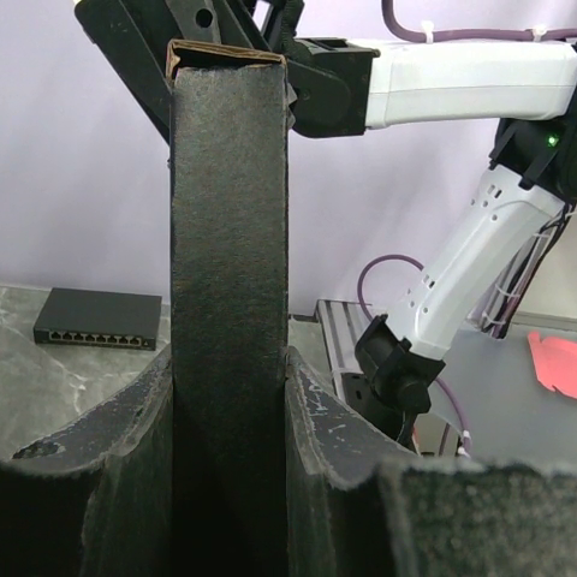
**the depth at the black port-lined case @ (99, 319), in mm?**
710 mm

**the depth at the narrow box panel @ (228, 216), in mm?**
113 mm

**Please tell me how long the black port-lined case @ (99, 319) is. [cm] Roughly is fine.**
16 cm

